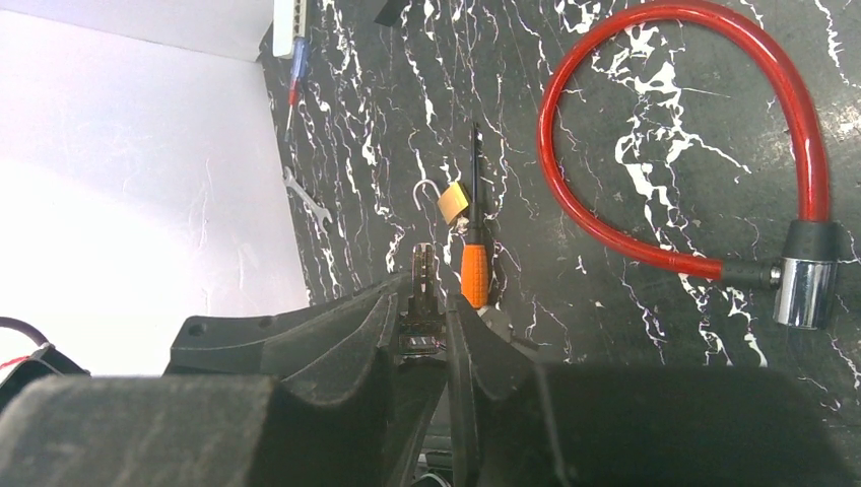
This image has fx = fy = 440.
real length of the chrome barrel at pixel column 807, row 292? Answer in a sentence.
The longest visible dimension of the chrome barrel at pixel column 807, row 292 is 0.038 metres.
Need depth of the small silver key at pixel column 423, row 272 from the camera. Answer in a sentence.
The distance from the camera to the small silver key at pixel column 423, row 272 is 0.149 metres.
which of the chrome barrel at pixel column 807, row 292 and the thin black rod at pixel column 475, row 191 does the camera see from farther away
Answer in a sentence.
Of the chrome barrel at pixel column 807, row 292 and the thin black rod at pixel column 475, row 191, the one farther from the camera is the thin black rod.
